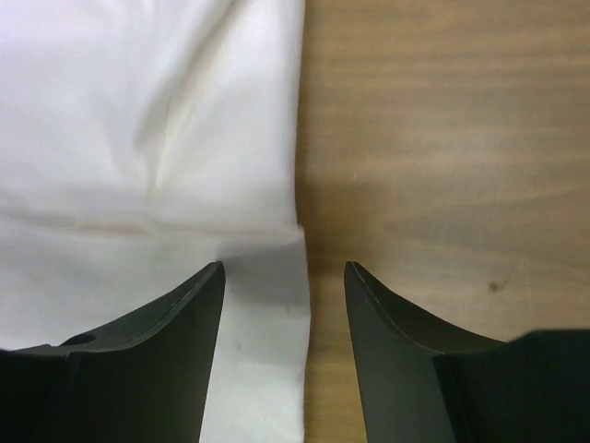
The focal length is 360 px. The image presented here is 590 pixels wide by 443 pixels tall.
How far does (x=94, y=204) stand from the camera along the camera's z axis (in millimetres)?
191

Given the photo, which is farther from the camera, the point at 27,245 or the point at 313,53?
the point at 27,245

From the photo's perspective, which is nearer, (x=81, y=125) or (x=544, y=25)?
(x=544, y=25)

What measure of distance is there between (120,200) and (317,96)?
0.12m

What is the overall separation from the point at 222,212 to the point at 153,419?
11.1cm

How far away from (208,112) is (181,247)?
0.07 metres

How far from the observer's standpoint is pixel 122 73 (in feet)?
0.56

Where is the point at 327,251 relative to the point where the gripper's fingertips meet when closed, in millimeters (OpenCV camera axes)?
(21, -5, 37)

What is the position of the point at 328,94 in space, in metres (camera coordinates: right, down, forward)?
(0.015, -0.061, 0.171)

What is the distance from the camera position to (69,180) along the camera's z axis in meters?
0.19

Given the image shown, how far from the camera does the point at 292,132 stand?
16.6 cm

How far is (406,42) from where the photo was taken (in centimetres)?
16.3

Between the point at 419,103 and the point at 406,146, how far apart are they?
0.02 meters

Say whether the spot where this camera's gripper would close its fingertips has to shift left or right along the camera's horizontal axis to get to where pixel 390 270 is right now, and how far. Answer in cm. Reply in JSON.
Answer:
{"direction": "right", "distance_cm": 5.3}

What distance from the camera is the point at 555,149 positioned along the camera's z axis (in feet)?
0.54

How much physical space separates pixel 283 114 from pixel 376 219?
6.7cm

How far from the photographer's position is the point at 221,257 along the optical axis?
180 mm

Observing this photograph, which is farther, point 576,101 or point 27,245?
point 27,245

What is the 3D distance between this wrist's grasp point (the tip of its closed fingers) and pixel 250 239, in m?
0.03

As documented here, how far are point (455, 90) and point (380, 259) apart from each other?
0.09 meters

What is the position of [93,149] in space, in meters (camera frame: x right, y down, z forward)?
(-0.106, -0.038, 0.186)

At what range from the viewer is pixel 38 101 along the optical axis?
18.3cm

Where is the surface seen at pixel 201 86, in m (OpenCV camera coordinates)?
(-0.045, -0.064, 0.169)

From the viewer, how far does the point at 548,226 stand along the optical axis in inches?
6.74

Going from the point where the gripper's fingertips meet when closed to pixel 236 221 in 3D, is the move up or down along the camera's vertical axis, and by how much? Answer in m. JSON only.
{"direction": "up", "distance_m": 0.020}
